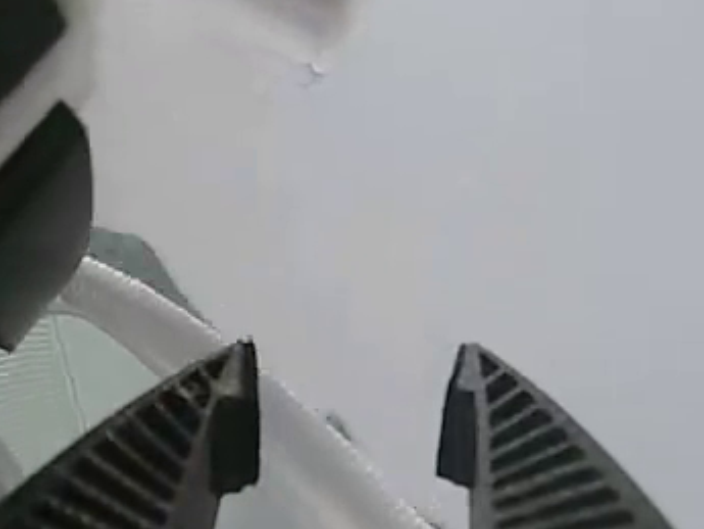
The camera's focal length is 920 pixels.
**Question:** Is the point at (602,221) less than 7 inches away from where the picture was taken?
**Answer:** No.

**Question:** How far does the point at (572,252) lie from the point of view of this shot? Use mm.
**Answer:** 454 millimetres.

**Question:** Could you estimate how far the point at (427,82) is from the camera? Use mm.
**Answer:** 504 millimetres.

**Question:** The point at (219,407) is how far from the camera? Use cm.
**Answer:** 11.5 centimetres.

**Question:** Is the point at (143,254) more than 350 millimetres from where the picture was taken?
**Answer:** Yes.

